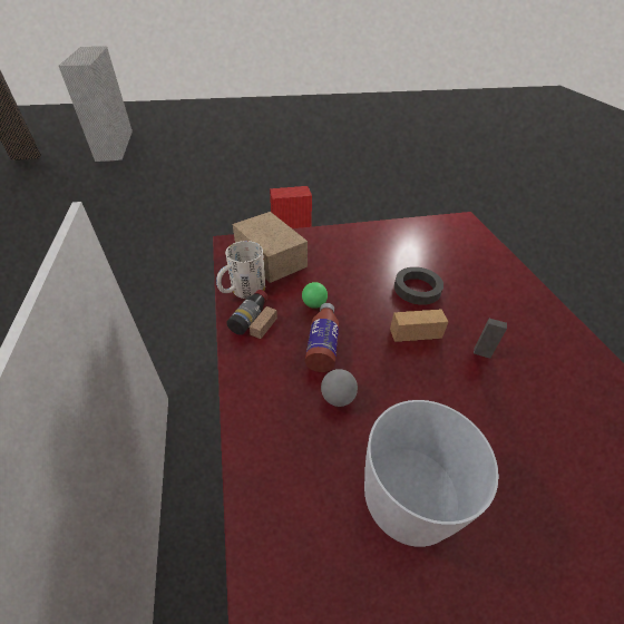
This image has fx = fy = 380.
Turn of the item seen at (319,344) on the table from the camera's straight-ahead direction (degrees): 6°
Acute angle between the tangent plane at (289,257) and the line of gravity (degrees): 0°
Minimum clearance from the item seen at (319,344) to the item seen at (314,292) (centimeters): 1.1 centimetres
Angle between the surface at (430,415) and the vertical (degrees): 3°
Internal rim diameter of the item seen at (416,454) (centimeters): 15.2 centimetres
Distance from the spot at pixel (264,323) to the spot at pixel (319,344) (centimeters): 13.8 centimetres
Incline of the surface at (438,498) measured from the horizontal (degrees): 0°
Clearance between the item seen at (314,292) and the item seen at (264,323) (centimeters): 6.4 centimetres
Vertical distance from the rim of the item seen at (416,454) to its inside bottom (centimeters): 12.2 centimetres
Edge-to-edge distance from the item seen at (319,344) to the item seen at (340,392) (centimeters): 2.2 centimetres
